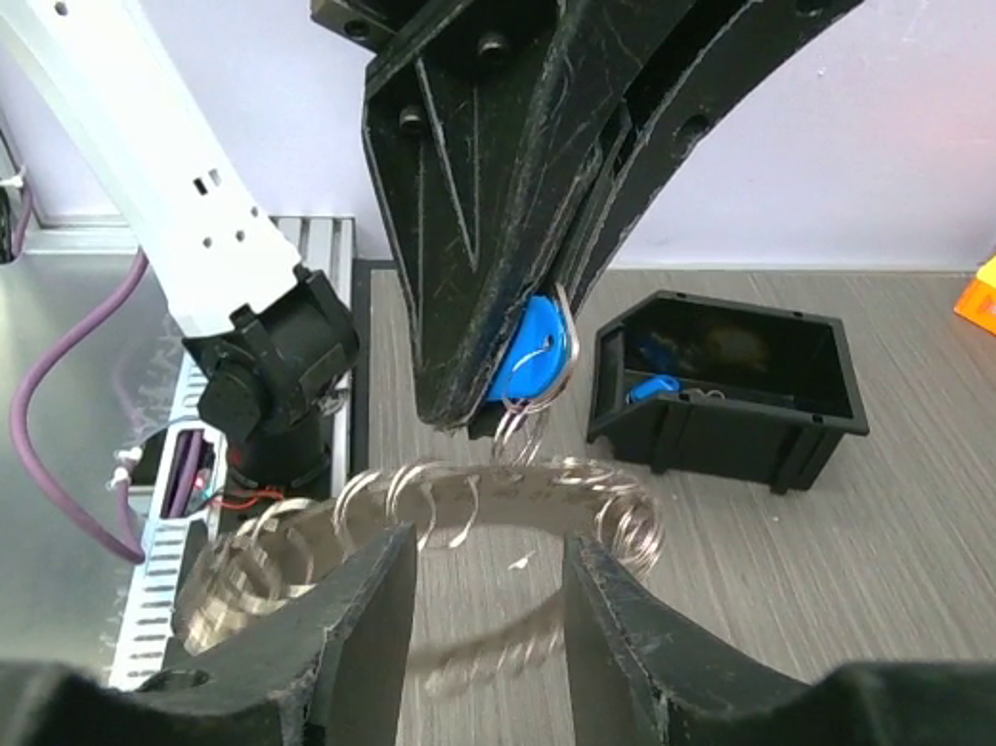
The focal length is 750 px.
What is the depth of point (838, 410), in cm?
51.2
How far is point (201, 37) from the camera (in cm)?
58.6
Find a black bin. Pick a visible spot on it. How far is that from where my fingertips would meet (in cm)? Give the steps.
Where the fingertips would meet: pixel (485, 548), depth ≈ 14.9 cm
Black bin: pixel (761, 358), depth ≈ 58.7 cm
Ahead = object depth - fingertip depth = 58.7 - 14.9 = 43.8 cm
Right of the fingertips ≈ 20.9 cm
Down from the fingertips ≈ -9.6 cm
Total distance = √(ahead² + right² + down²) = √(43.8² + 20.9² + (-9.6)²) = 49.5 cm
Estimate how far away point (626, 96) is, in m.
0.151
